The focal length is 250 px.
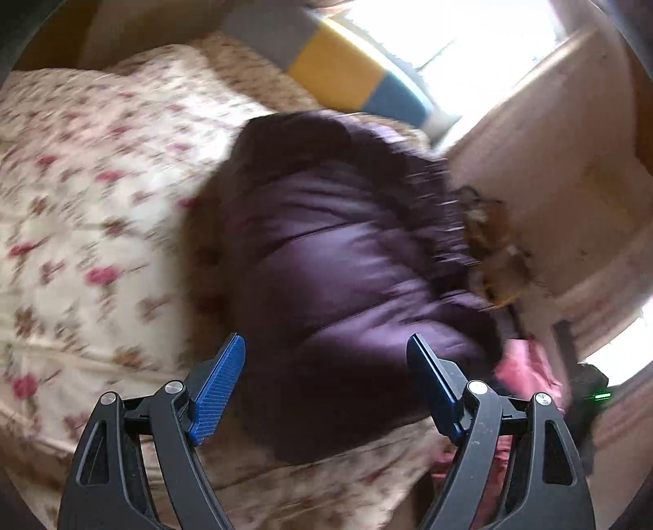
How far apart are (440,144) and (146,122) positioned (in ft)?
5.176

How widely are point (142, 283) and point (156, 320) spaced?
0.110 feet

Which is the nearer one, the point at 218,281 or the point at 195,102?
the point at 218,281

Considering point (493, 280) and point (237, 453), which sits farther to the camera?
point (493, 280)

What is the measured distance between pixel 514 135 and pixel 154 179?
1.830 m

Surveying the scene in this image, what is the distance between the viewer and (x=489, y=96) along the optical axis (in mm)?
1038

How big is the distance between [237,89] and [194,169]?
2.528 ft

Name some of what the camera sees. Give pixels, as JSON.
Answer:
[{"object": "jacket", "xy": [338, 261]}]

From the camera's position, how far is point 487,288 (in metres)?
1.778

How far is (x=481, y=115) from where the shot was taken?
107.8 centimetres

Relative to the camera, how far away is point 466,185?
5.781 ft

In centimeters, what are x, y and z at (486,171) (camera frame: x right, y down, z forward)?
(130.0, -82.3, 161.2)

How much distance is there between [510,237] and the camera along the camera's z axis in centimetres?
167.3

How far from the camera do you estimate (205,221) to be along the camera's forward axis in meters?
0.237

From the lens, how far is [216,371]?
78 mm

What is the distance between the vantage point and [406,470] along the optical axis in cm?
21.2

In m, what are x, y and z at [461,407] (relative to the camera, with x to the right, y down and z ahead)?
(0.042, 0.041, 0.062)

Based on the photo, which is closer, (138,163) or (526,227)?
(138,163)
